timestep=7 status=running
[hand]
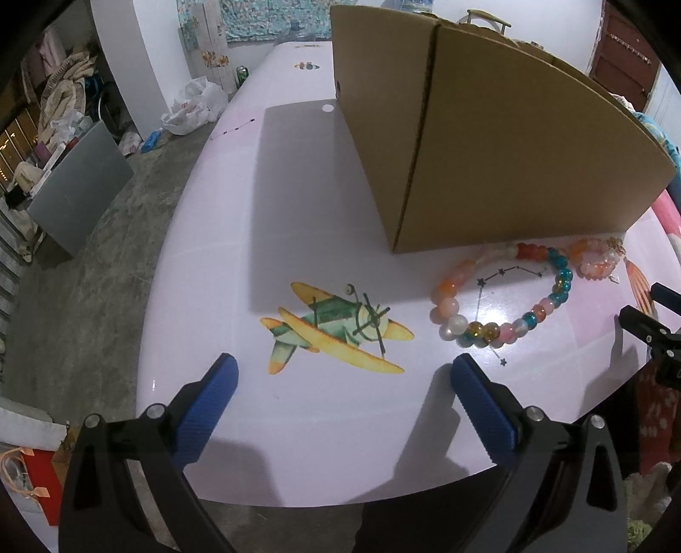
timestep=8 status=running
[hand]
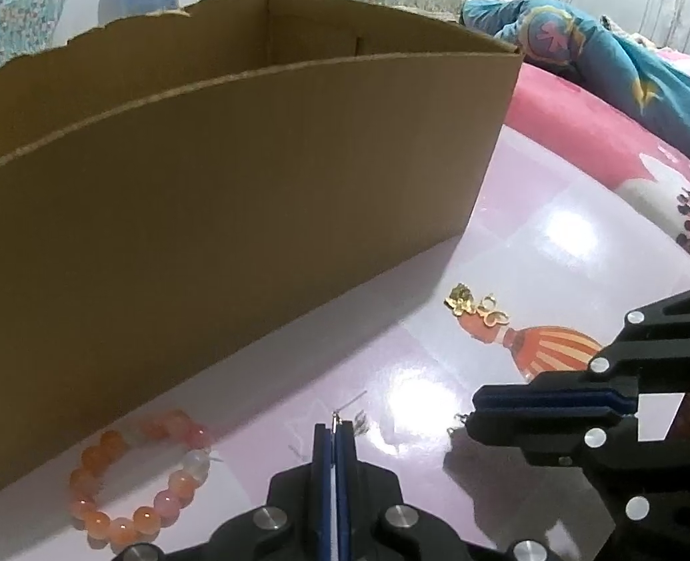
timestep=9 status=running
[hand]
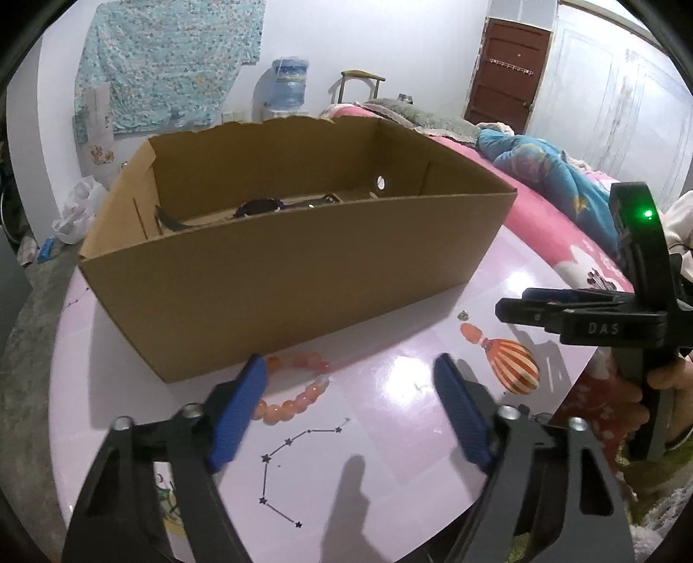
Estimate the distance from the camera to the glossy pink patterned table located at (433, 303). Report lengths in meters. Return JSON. {"value_m": 0.238}
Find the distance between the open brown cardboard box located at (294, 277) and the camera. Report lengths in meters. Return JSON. {"value_m": 0.133}
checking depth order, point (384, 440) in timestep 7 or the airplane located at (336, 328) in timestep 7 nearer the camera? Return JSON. {"value": "point (384, 440) in timestep 7"}
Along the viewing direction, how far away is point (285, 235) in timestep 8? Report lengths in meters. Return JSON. {"value_m": 0.137}
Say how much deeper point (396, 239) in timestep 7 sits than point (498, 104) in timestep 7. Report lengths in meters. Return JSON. {"value_m": 0.073}
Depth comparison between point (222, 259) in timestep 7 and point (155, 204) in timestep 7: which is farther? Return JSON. {"value": "point (155, 204) in timestep 7"}
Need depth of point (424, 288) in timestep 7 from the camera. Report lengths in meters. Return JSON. {"value_m": 0.136}
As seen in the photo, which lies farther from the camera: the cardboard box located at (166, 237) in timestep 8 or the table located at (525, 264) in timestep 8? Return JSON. {"value": "table"}
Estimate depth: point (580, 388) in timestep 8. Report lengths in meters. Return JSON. {"value_m": 0.117}
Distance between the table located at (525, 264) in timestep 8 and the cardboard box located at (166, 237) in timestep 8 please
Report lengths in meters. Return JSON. {"value_m": 0.195}
